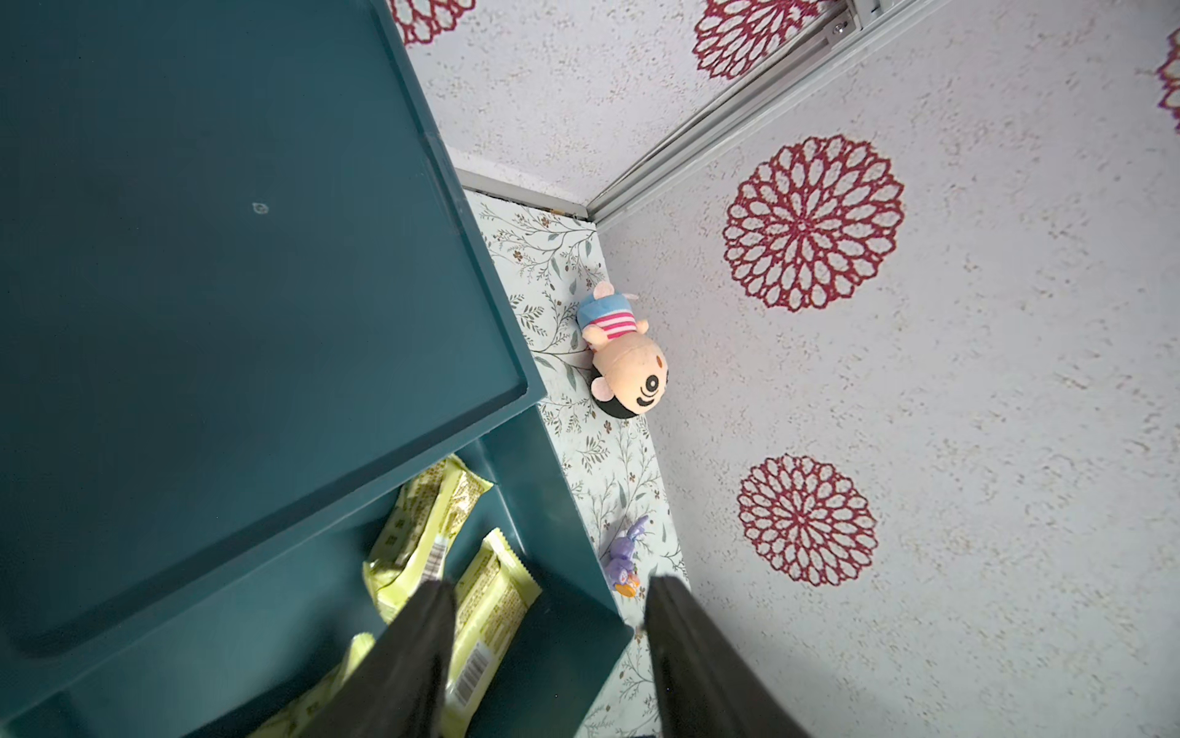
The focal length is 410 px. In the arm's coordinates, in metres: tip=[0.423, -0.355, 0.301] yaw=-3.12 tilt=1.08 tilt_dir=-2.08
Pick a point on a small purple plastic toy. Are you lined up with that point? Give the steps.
Small purple plastic toy: at (620, 567)
Going straight down, the gripper lands at: (351, 575)
Gap right in the picture: about 0.349 m
Gap up in the picture: about -0.010 m
Picture right, in the arm's axes = (cos(yaw), sin(yaw)) = (cos(-3.12), sin(-3.12)) = (-1.000, -0.022)
Picture up, in the arm's axes = (-sin(yaw), cos(yaw)) = (0.022, -1.000)
Move = gap right * picture right + gap up * picture up = 0.349 * (-1.000, -0.022) + (-0.010) * (0.022, -1.000) = (-0.349, 0.002) m
New position = tip + move = (0.423, -0.355) + (-0.349, 0.002) = (0.074, -0.353) m
Distance to move = sqrt((-0.349)^2 + 0.002^2) = 0.349 m
Lined up (within 0.02 m)? 0.349 >= 0.02, so no
